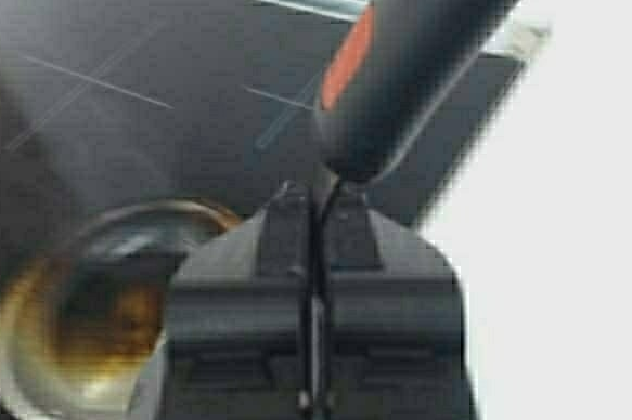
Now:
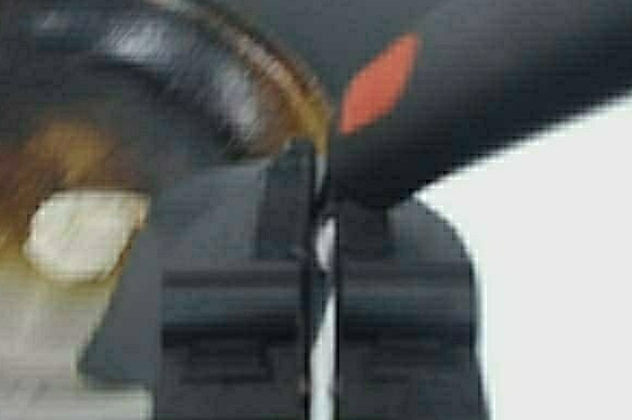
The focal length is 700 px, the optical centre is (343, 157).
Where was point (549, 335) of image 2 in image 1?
out of view
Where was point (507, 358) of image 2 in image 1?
out of view
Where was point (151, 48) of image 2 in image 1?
hidden
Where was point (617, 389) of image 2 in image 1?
out of view
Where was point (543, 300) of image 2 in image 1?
out of view
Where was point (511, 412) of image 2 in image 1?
out of view
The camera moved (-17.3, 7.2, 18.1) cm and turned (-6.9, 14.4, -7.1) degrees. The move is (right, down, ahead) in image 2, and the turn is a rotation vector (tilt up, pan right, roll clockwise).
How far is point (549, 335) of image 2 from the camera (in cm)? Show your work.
Match in image 1: out of view, so can't triangulate
Depth: about 26.5 cm
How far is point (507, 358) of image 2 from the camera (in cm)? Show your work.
Match in image 1: out of view, so can't triangulate
Depth: about 25.6 cm
